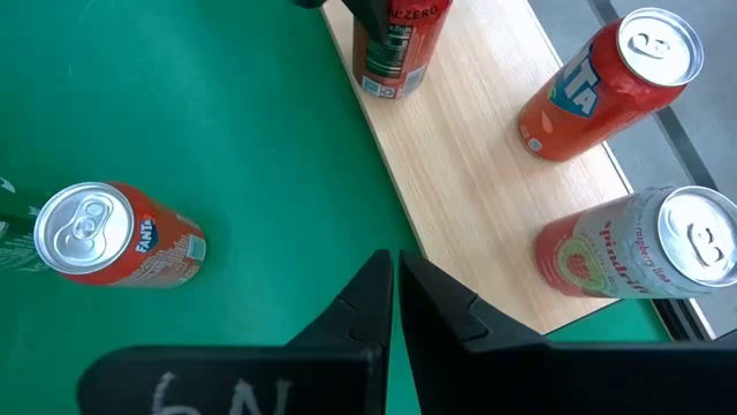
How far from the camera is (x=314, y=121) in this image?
1.223ft

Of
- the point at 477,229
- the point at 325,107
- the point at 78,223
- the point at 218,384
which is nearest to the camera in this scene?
the point at 218,384

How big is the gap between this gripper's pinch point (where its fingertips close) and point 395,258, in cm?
22.8

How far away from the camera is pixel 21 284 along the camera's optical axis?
12.33 inches

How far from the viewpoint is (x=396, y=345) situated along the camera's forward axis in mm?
328

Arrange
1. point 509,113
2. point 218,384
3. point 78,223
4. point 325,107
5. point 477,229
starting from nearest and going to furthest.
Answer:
point 218,384 < point 78,223 < point 477,229 < point 509,113 < point 325,107

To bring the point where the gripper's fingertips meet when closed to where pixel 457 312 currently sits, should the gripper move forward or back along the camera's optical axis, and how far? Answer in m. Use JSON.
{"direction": "back", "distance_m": 0.041}

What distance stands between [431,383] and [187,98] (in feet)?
1.229

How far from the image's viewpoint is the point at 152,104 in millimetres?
363

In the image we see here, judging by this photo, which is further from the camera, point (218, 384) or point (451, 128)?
point (451, 128)

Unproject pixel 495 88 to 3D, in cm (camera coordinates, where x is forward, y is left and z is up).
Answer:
(34.8, -12.1, 11.0)

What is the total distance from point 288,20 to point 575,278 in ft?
1.199

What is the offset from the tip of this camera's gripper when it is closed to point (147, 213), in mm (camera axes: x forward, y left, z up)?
(125, 147, 14)

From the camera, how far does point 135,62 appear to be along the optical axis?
14.65 inches

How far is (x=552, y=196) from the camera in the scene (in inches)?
12.85

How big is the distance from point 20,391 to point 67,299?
0.242ft

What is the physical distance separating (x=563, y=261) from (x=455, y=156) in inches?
4.77

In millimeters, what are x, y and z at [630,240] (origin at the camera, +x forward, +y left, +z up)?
(207, -148, -19)

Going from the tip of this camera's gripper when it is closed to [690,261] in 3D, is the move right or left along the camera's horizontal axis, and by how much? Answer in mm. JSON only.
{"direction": "right", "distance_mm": 159}

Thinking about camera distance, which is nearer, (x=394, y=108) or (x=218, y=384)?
(x=218, y=384)

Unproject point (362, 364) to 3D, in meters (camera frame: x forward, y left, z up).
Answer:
(0.035, 0.000, -0.015)

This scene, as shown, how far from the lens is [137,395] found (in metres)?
0.035

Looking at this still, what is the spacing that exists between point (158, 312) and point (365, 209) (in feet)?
0.660

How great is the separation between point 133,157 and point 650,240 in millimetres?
405

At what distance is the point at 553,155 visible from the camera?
0.315 metres

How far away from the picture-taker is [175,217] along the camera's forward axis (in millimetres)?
278

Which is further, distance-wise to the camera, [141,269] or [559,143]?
[559,143]
